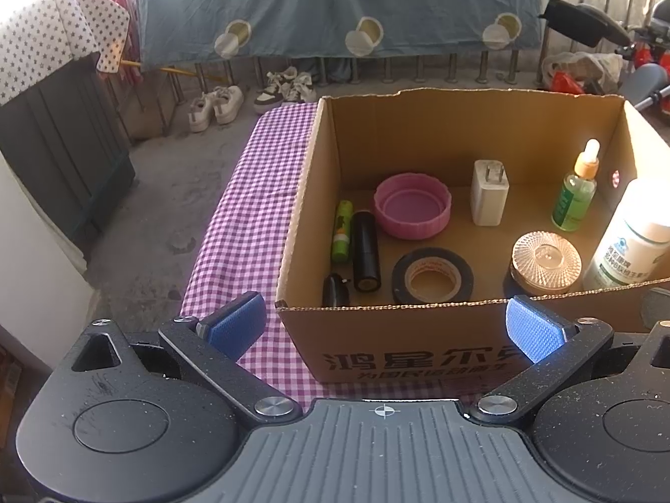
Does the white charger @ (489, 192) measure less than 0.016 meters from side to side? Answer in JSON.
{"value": false}
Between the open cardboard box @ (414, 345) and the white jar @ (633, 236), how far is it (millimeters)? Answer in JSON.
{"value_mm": 155}
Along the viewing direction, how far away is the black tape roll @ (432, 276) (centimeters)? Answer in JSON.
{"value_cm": 28.4}
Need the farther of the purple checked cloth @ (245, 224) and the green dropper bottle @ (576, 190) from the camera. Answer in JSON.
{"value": "purple checked cloth"}
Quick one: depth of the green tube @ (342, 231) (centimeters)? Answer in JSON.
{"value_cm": 30.9}
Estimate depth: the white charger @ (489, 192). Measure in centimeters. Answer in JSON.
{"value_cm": 30.2}
